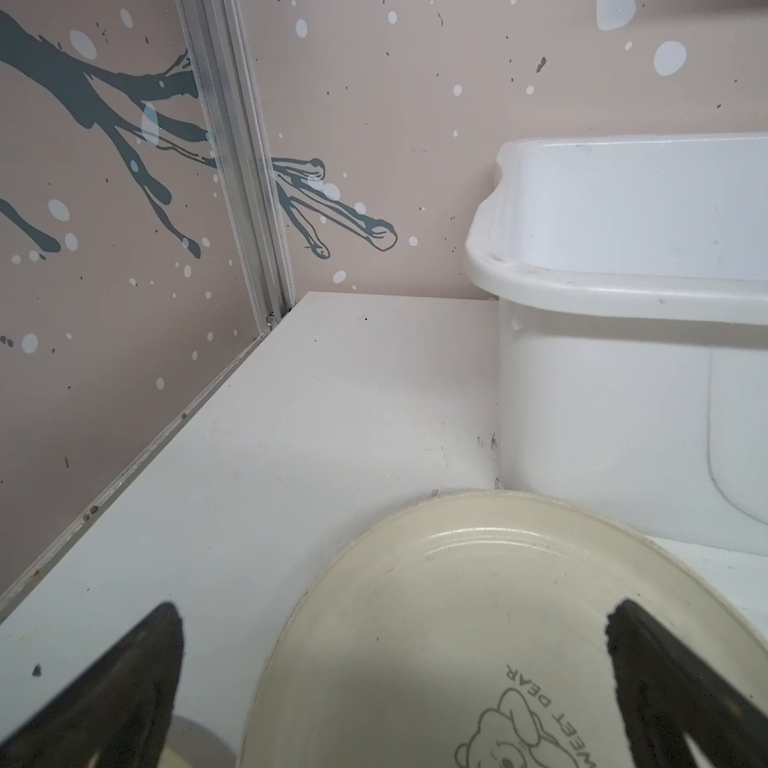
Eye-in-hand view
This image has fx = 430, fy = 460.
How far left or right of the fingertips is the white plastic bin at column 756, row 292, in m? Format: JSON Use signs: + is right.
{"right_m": 0.114}

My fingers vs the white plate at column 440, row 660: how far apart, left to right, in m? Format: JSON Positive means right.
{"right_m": 0.022}

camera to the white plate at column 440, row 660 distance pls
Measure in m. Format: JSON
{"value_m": 0.188}

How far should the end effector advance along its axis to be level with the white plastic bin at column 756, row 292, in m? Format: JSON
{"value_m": 0.067}

